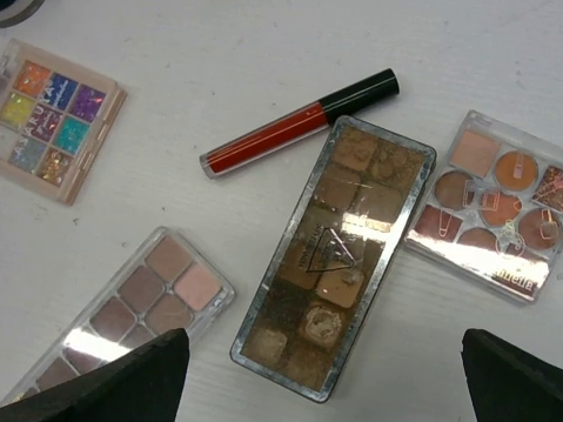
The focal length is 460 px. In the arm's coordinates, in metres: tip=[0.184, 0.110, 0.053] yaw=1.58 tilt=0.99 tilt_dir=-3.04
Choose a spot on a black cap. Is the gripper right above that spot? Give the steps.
Black cap: at (357, 96)
Where the gripper would land: (344, 343)
Offset right in the picture: about 0.009 m
Offset up in the picture: about 0.117 m
Picture right, in the arm's axes = (cos(yaw), sin(yaw)) = (cos(1.58), sin(1.58)) = (-0.009, 1.000)
Picture up, in the arm's axes = (-sin(yaw), cos(yaw)) = (-1.000, -0.009)
Move = offset right * picture right + offset up * picture up = 0.009 * (-0.009, 1.000) + 0.117 * (-1.000, -0.009) = (-0.117, 0.008) m
Target = tip + move = (0.184, 0.110) + (-0.117, 0.008) = (0.067, 0.118) m
Distance to move = sqrt((-0.117)^2 + 0.008^2) = 0.117 m
Lined up (within 0.02 m)? 0.117 >= 0.02, so no
